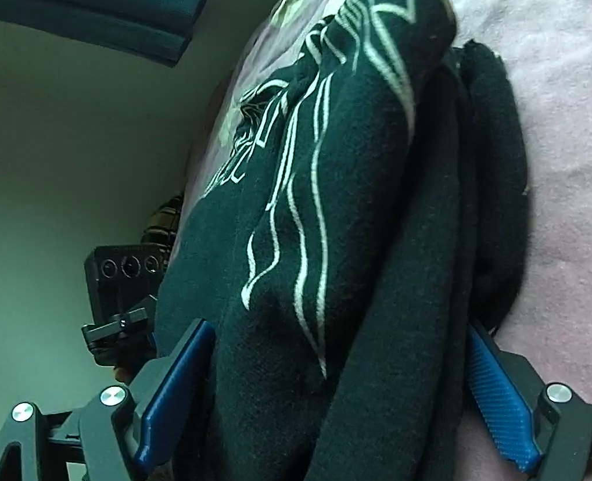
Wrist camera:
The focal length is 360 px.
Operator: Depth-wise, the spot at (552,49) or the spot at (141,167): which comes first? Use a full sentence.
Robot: Checking the spot at (552,49) against the spot at (141,167), the one with less depth is the spot at (552,49).
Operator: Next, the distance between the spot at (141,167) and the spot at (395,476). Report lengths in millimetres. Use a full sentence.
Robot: The distance of the spot at (141,167) from the spot at (395,476) is about 1419 mm.
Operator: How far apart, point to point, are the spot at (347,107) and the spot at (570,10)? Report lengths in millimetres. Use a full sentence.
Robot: The distance separating the spot at (347,107) and the spot at (570,10) is roughly 98 mm.
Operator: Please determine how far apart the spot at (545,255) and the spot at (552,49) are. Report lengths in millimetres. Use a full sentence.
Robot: The vector from the spot at (545,255) to the spot at (552,49) has a length of 75 mm.
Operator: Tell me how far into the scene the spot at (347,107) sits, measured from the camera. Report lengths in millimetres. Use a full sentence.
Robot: The depth of the spot at (347,107) is 83 mm.
